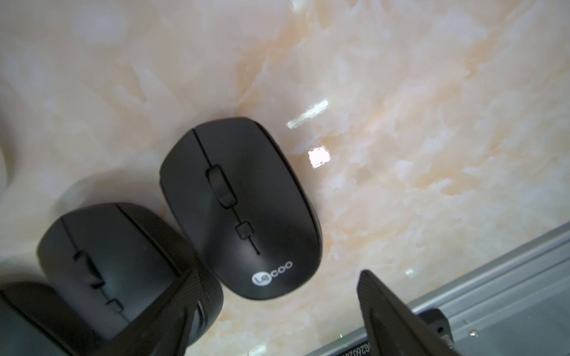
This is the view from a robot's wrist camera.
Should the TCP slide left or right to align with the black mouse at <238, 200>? Left, no doubt.
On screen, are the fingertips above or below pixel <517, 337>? The fingertips appear above pixel <517, 337> in the image.
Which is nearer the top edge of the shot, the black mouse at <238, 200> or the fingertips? The black mouse at <238, 200> is nearer the top of the shot than the fingertips.
